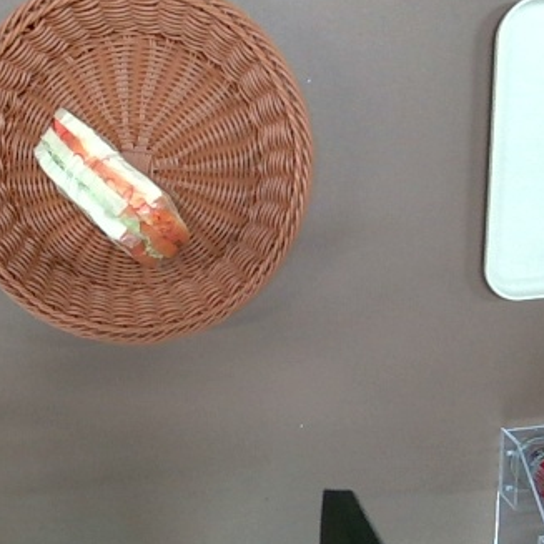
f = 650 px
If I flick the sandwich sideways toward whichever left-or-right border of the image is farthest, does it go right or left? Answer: Right
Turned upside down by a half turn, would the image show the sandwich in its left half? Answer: No
